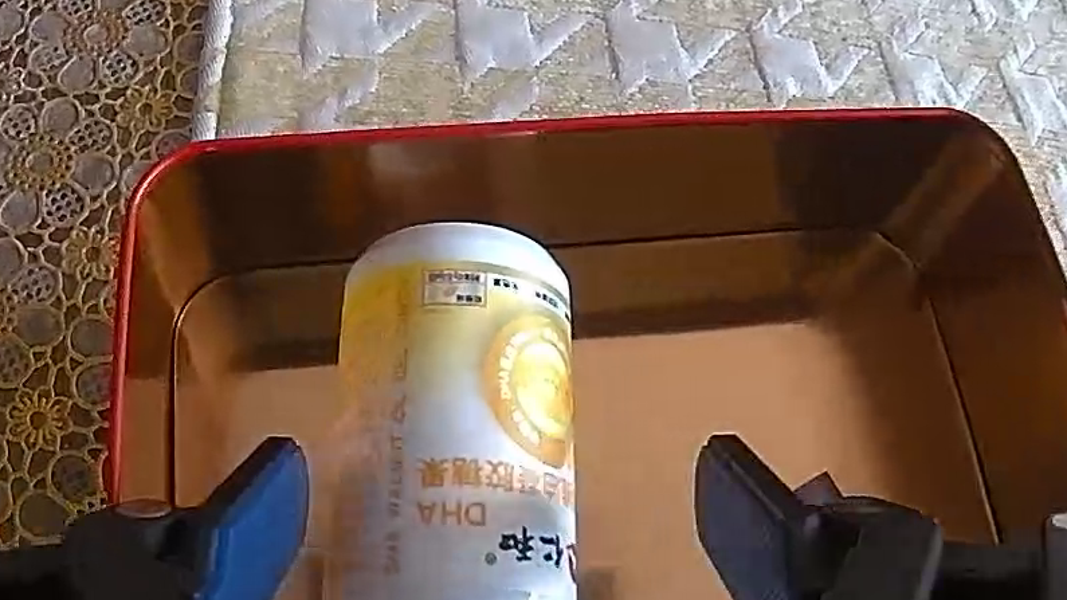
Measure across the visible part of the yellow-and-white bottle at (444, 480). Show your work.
Physical span ≈ 4.1 cm
Opposite edges: (335, 480), (573, 482)
Span in the image = √((573 - 335)² + (482 - 480)²) = 238 px
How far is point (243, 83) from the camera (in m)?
0.27
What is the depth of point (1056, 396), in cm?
18.6
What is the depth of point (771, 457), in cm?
22.1
